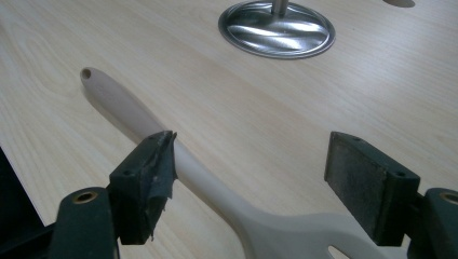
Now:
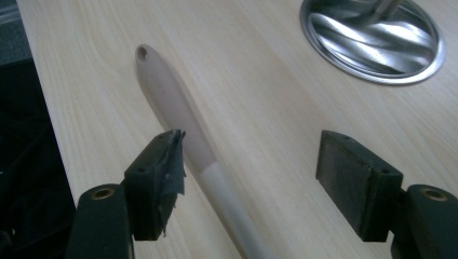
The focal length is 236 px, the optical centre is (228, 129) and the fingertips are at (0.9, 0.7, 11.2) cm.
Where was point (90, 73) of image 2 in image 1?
[38, 103]
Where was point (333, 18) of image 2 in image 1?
[246, 25]
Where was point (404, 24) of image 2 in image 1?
[298, 18]
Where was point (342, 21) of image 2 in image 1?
[253, 25]
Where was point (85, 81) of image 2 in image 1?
[35, 109]
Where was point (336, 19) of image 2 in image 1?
[248, 25]
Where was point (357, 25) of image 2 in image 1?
[264, 25]
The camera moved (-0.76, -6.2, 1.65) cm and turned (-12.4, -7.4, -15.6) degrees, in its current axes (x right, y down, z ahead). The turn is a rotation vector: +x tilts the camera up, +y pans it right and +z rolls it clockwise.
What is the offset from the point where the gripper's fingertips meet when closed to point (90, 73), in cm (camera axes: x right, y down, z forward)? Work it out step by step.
Same point in image 1: (38, 103)
Lens distortion: small
Corrected for the turn = (38, 103) rotated by (12.4, 7.4, 15.6) degrees = (93, 8)
Parallax in y = 8 − 73 = -65 px
Pixels from centre = 8 − 129 = -121 px
Depth = (focal length × move down − pixels from centre × move ahead) ÷ parallax = (236 × (-6.2) − (-121) × 1.65) ÷ (-65) = (-1463.2 − (-199.65)) ÷ (-65) = -1263.55 ÷ (-65) = 19.4 cm
Right of the camera ≈ -11.5 cm
Down from the camera ≈ -4.6 cm
From the fingertips = (right, down, depth) − fingertips = (-11.5, -4.6, 19.4) − (0.9, 0.7, 11.2) = (-12.4, -5.3, 8.2) cm
Between the fingers? no
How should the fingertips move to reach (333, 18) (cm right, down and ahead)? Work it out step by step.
Same point in image 1: (246, 25)
Lens distortion: small
Corrected for the turn = (246, 25) rotated by (12.4, 7.4, 15.6) degrees = (321, -32)
Parallax in y = -32 − 18 = -50 px
Pixels from centre = -32 − 129 = -161 px
Depth = (focal length × move down − pixels from centre × move ahead) ÷ parallax = (236 × (-6.2) − (-161) × 1.65) ÷ (-50) = (-1463.2 − (-265.65)) ÷ (-50) = -1197.55 ÷ (-50) = 24.0 cm
Right of the camera ≈ 10.8 cm
Down from the camera ≈ -11.4 cm
From the fingertips = (right, down, depth) − fingertips = (10.8, -11.4, 24.0) − (0.9, 0.7, 11.2) = (9.9, -12.1, 12.8) cm
Between the fingers? no
